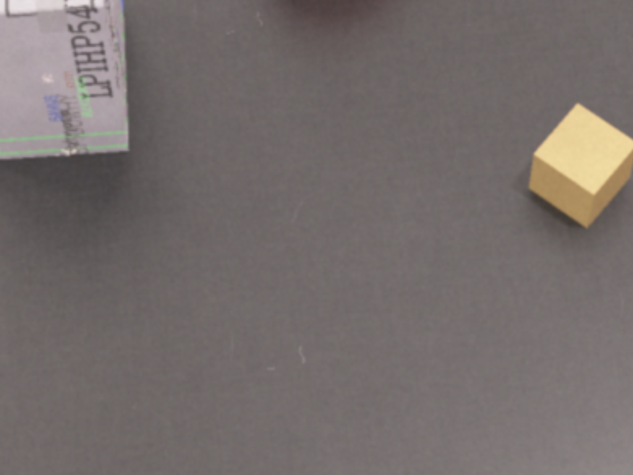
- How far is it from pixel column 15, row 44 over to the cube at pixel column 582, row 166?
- They're about 0.246 m apart.
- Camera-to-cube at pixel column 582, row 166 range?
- The camera is 1.008 m from the cube at pixel column 582, row 166.
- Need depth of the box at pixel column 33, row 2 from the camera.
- Approximately 0.940 m.
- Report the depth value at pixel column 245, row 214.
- The camera is 1.034 m from pixel column 245, row 214.
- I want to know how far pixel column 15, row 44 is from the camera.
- Roughly 0.961 m.
